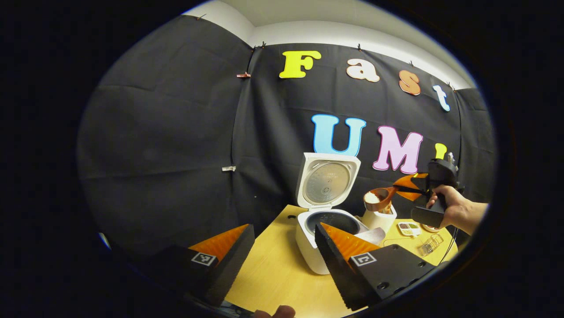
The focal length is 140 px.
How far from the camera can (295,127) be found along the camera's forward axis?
0.874 m

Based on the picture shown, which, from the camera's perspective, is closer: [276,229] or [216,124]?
[276,229]

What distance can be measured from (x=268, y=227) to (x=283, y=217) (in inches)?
5.57

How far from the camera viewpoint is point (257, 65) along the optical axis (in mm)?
857

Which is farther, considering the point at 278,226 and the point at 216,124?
the point at 216,124

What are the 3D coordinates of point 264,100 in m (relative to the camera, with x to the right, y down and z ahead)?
(-0.128, -0.476, 0.879)

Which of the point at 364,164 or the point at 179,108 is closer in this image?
the point at 179,108

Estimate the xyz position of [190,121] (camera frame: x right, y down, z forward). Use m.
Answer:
(-0.465, -0.229, 0.574)

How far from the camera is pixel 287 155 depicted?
2.930ft

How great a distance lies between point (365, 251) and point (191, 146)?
0.774 m

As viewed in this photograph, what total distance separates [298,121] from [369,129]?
1.513 ft

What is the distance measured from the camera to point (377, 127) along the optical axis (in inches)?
27.74

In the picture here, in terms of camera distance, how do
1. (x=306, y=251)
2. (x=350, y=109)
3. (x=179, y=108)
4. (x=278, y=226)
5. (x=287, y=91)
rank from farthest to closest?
(x=287, y=91)
(x=350, y=109)
(x=278, y=226)
(x=179, y=108)
(x=306, y=251)

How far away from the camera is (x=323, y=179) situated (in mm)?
505

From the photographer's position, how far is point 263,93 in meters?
0.874

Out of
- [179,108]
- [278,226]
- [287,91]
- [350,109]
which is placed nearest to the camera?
[179,108]

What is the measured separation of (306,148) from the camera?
2.861 feet

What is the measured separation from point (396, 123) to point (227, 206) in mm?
1323

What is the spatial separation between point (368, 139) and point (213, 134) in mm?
928

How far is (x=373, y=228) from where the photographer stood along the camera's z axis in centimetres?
48.3

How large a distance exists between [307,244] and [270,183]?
63.2cm

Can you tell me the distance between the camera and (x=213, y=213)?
0.785 meters

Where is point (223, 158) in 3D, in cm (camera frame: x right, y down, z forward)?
(-38.2, -2.5, 85.3)
